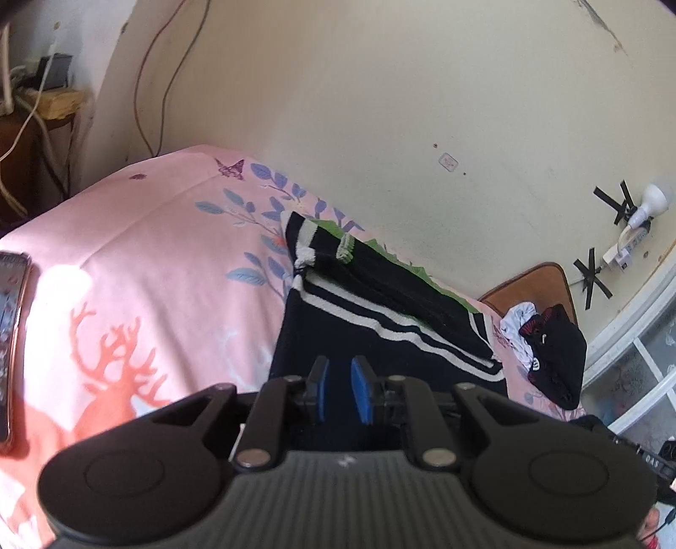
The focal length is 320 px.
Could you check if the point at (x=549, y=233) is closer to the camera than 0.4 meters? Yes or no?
no
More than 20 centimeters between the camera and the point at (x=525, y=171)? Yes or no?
yes
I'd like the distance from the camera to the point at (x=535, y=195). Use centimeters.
53.5 centimeters
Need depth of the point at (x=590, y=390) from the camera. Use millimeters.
748 millimeters
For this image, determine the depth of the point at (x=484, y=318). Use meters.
0.556 meters
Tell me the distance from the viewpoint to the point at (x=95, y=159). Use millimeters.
388 millimeters
